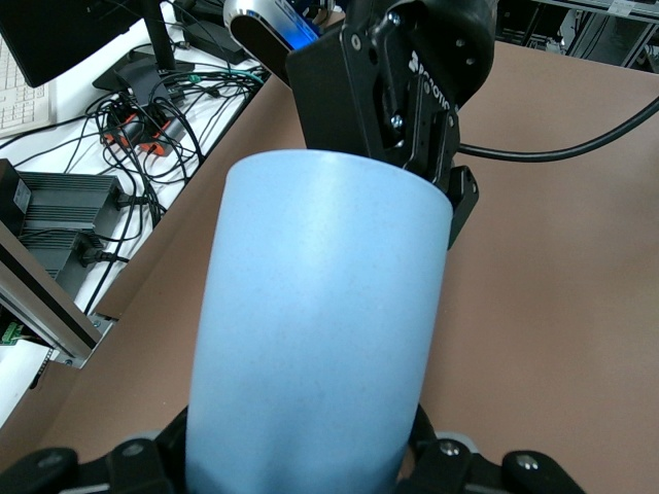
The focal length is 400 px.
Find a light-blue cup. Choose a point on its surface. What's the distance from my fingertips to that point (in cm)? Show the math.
Where the fingertips would meet: pixel (307, 402), depth ≈ 16.4 cm
Light-blue cup: pixel (327, 257), depth ≈ 10.0 cm
Ahead = object depth − fingertip depth = 10.0 − 16.4 = -6.4 cm
Right of the fingertips ≈ 0.9 cm
Down from the fingertips ≈ -6.1 cm
Distance = √(ahead² + right² + down²) = √((-6.4)² + 0.9² + (-6.1)²) = 8.9 cm
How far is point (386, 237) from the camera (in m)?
0.104
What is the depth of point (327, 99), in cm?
15.5
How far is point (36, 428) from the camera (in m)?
0.448
